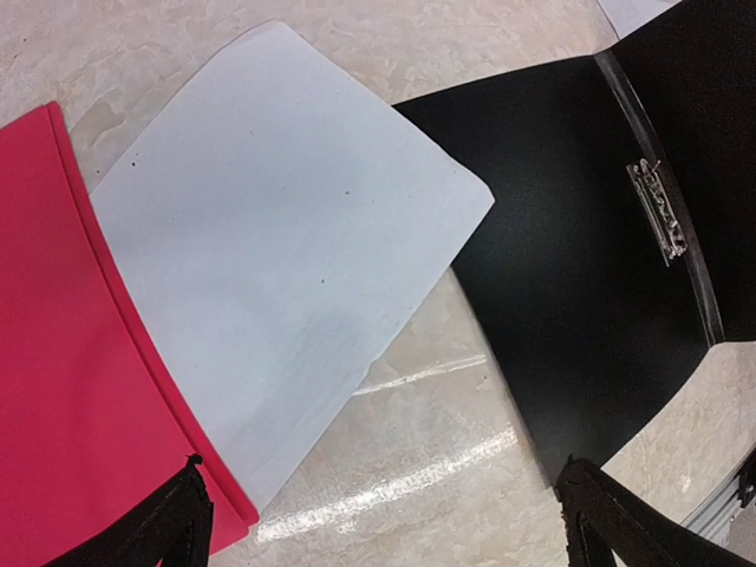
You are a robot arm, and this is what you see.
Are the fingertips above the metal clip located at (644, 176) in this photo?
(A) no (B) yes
A
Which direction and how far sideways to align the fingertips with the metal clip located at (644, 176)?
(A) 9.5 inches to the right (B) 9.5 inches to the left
A
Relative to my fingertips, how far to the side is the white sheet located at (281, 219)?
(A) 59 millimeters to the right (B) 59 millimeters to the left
B
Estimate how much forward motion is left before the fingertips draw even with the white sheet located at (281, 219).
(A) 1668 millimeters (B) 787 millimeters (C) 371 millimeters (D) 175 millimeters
D
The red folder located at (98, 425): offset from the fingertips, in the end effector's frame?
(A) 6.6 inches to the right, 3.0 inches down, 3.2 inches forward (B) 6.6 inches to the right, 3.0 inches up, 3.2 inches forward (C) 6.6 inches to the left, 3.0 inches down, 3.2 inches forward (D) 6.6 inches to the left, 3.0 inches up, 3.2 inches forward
C
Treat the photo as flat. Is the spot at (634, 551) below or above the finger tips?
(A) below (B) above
A
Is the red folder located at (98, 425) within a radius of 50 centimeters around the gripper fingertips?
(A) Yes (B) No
A
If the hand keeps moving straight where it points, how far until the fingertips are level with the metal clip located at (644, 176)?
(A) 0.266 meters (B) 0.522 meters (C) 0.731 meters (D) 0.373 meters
A
